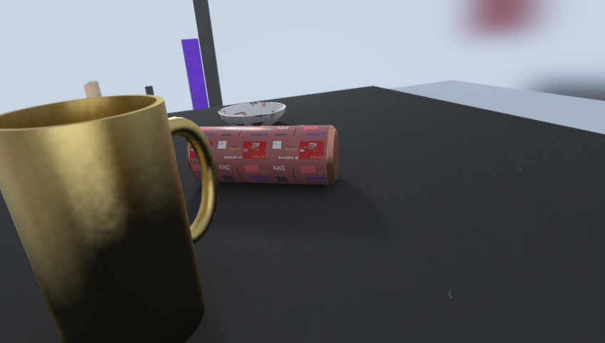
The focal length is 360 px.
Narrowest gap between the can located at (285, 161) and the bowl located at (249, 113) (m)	0.132 metres
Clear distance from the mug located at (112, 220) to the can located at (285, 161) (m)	0.092 metres
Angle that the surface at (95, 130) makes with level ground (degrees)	90°
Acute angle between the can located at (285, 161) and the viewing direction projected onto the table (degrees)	77°
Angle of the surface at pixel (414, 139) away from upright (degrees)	90°
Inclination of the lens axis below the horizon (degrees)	22°
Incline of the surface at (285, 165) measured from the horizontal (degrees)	89°
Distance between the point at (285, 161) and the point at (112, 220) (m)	0.185 metres
